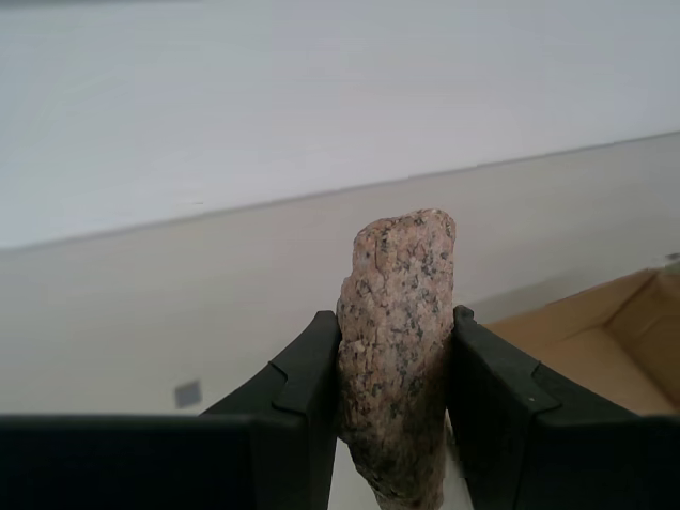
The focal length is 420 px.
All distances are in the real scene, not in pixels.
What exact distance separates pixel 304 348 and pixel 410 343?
0.069 feet

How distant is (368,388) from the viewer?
0.082 metres

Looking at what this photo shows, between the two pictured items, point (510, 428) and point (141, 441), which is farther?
point (510, 428)

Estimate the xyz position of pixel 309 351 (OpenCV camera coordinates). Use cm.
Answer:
(-0.6, 1.8, 8.0)

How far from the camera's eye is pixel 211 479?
1.47 inches

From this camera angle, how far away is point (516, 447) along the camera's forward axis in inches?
2.48

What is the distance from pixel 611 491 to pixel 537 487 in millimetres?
16

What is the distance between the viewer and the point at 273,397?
63mm

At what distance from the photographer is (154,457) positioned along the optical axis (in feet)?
0.120

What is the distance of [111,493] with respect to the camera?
0.038m

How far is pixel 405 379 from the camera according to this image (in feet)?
0.275

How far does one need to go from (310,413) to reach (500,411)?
1.23 inches

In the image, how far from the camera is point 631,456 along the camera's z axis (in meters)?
0.041

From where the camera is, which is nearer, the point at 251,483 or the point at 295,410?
the point at 251,483

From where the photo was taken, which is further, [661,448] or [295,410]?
[295,410]

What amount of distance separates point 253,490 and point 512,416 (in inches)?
1.68

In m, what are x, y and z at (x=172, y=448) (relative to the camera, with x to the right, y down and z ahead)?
(-0.014, 0.017, 0.036)

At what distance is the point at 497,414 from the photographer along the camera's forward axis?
0.226 feet

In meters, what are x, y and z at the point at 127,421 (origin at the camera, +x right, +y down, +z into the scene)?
(-0.018, 0.014, 0.036)

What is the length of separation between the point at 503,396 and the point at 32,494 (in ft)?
0.199
